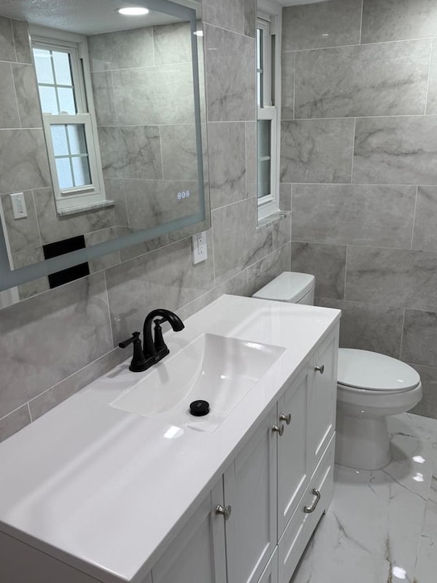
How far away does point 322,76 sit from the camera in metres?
2.49

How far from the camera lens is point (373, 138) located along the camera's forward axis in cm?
247

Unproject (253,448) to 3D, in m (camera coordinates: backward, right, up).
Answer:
(-1.25, 0.09, -0.41)

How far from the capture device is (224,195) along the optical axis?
2.03 m

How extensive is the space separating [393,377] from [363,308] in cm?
60

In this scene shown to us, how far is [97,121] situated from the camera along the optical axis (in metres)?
1.33

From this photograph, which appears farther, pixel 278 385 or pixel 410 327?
pixel 410 327

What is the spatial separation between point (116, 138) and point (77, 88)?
0.59 ft

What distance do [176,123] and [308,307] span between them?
848 mm

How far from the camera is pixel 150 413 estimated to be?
1.41 m

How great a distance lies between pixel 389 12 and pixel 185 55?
1224mm

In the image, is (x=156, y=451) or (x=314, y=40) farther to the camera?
(x=314, y=40)

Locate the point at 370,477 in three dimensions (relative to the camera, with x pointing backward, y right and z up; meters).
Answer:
(-2.31, 0.73, -0.89)

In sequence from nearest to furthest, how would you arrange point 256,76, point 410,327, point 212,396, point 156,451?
point 156,451 < point 212,396 < point 256,76 < point 410,327

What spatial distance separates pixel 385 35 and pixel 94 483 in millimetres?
2330

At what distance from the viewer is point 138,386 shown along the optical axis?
141cm

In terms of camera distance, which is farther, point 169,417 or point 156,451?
point 169,417

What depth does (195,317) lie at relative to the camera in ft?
6.22

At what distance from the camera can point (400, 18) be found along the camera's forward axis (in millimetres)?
2259

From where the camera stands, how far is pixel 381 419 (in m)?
2.31

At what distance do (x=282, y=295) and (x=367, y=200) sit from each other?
747 millimetres

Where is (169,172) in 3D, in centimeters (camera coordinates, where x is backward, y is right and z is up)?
(-165, -17, 40)

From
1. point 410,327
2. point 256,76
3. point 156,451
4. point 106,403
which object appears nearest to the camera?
point 156,451
